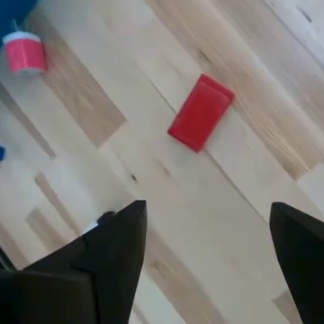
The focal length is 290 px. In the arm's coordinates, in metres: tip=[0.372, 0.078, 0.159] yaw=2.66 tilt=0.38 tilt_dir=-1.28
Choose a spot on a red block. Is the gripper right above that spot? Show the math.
Red block: pixel (201, 112)
Spot straight below the gripper: (242, 168)
Offset right in the picture ≈ -0.036 m
Offset up in the picture ≈ 0.051 m
Picture right, in the arm's axes = (cos(yaw), sin(yaw)) = (cos(2.66), sin(2.66)) = (-0.886, 0.463)
Picture up, in the arm's axes = (-sin(yaw), cos(yaw)) = (-0.463, -0.886)
Move = offset right · picture right + offset up · picture up = -0.036 · (-0.886, 0.463) + 0.051 · (-0.463, -0.886) = (0.008, -0.062) m
Goal = tip + move = (0.372, 0.078) + (0.008, -0.062) = (0.380, 0.016) m
Length of the move = √(0.008² + (-0.062)²) = 0.063 m
Lined up (within 0.02 m)? 0.063 ≥ 0.02, so no
